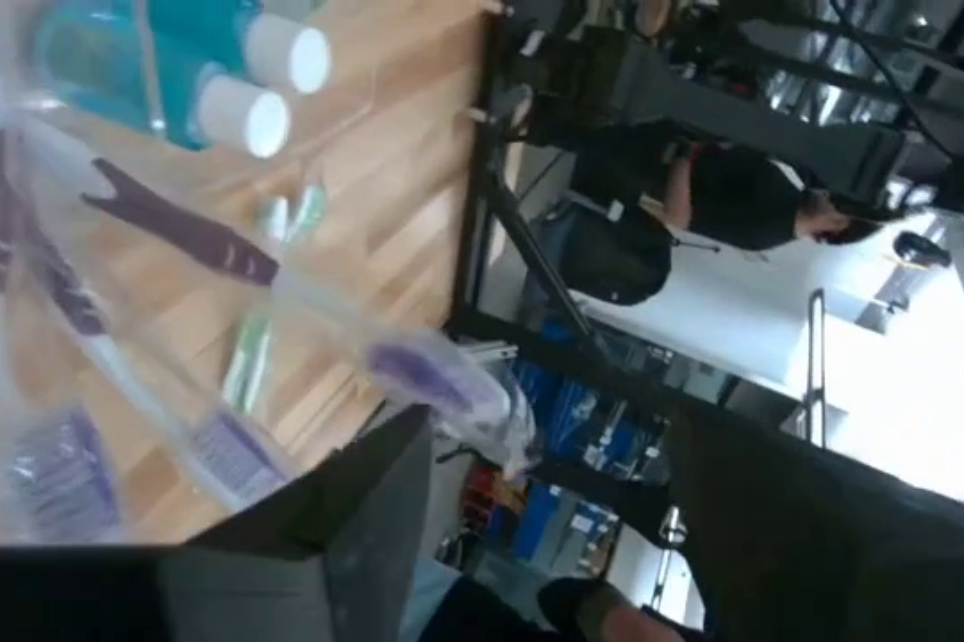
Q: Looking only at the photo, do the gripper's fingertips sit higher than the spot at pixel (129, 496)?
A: yes
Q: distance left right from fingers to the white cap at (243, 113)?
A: left: 0.096 m
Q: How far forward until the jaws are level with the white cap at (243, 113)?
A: approx. 0.104 m
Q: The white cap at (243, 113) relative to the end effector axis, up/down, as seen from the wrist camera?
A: up: 0.057 m
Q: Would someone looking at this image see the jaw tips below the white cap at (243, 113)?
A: yes
